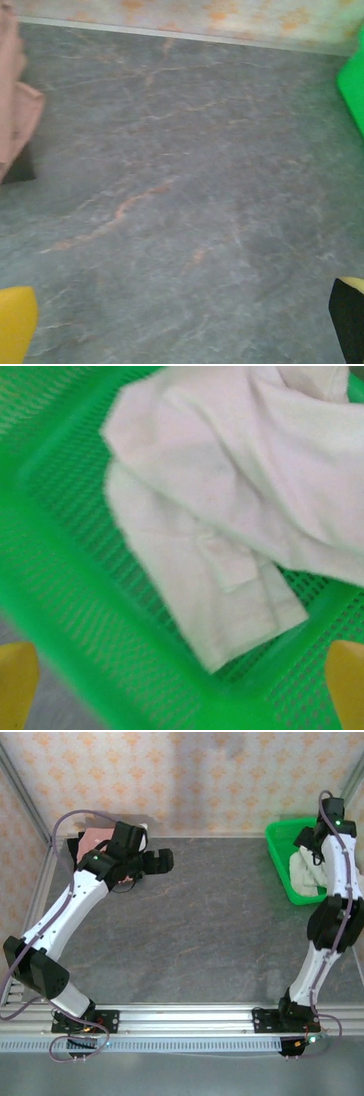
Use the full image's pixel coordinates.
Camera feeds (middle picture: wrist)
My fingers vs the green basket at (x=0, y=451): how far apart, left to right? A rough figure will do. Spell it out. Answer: left by one hundred fifty-nine millimetres
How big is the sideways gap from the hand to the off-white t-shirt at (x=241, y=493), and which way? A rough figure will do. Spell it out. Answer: right by forty-five millimetres
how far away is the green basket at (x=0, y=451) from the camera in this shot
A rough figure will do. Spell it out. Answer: two hundred seventy-five millimetres
